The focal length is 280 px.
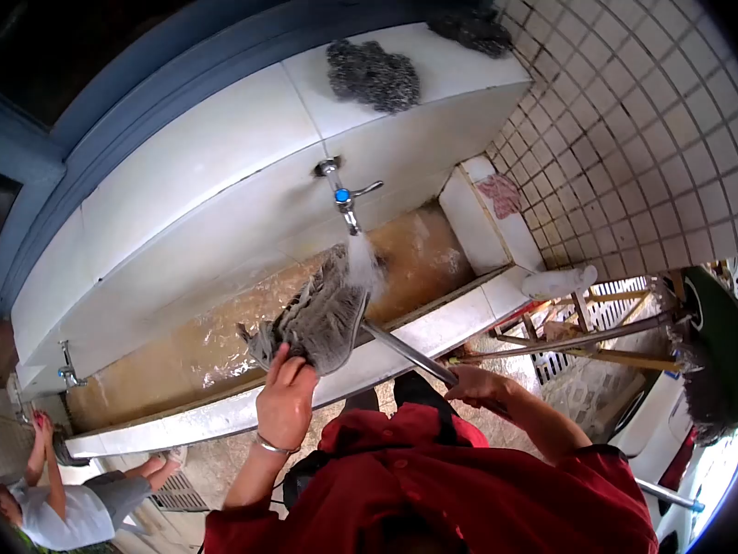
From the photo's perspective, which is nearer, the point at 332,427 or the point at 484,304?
the point at 332,427

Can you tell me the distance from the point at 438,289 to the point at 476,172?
0.373m

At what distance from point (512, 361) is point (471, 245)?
896 mm

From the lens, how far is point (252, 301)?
0.820 m

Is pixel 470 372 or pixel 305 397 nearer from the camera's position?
pixel 305 397

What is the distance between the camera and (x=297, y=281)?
83.9 centimetres

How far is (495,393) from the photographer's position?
409mm

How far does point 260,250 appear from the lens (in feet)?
2.013

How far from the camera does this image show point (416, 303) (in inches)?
32.99

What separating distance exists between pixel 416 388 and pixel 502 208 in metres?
0.580

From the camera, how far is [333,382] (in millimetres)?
543

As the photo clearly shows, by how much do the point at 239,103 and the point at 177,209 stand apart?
17.4cm

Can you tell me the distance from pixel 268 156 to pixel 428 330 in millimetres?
447

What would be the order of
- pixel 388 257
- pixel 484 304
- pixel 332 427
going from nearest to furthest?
pixel 332 427, pixel 484 304, pixel 388 257

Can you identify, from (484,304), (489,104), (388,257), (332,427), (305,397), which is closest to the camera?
(305,397)

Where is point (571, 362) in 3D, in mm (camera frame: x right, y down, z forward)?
(1220, 517, 1333)

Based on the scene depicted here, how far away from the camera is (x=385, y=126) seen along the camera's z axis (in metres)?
0.363

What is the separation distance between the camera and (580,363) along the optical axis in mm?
1352

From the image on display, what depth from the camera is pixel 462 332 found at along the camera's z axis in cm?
57.6

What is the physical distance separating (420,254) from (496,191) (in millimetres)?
323

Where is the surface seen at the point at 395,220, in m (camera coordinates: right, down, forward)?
(0.078, -0.166, 0.833)

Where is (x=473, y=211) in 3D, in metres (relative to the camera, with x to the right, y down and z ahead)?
(0.262, -0.161, 0.661)

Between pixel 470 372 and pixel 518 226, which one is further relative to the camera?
pixel 518 226
